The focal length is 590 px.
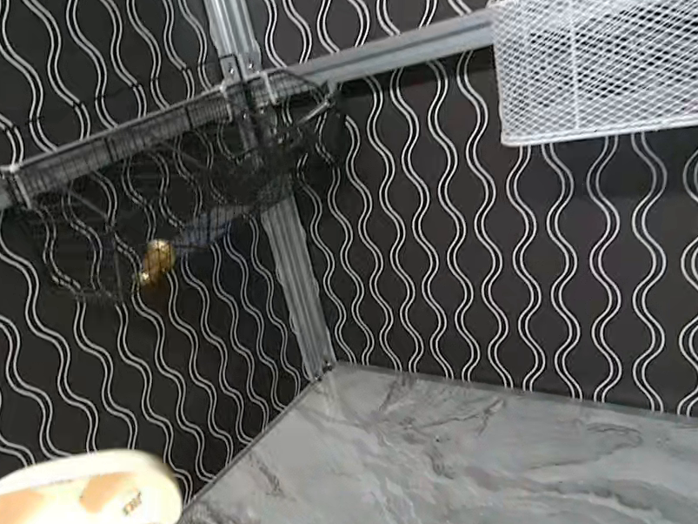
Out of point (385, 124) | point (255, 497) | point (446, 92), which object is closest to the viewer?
point (255, 497)

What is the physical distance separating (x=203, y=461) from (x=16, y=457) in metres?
0.261

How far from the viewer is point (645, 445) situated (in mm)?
606

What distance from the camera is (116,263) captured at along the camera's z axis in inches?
25.48

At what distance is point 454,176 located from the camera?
72.1 centimetres

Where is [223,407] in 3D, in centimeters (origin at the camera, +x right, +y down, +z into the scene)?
(-17.9, 19.3, 78.8)

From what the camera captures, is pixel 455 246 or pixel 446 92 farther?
pixel 455 246

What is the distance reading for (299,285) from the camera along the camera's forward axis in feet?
2.926

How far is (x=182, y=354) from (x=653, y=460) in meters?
0.532

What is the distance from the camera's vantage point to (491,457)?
24.85 inches

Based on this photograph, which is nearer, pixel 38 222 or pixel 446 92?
pixel 38 222

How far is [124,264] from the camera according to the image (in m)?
0.656

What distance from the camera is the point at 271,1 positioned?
2.487 ft

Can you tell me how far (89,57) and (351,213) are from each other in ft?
1.213

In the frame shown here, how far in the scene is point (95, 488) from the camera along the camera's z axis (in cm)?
12.9

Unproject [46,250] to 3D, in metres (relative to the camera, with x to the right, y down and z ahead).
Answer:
(-0.317, -0.011, 0.579)

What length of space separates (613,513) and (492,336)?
0.267 metres

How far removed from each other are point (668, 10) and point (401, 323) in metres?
0.484

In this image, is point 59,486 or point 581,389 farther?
point 581,389

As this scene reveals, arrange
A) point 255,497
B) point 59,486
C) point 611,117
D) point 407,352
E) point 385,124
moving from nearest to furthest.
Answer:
point 59,486, point 611,117, point 255,497, point 385,124, point 407,352

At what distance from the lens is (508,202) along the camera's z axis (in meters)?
0.696

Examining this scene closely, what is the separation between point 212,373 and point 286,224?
234mm

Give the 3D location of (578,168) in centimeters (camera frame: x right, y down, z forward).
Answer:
(23.0, -8.5, 64.6)
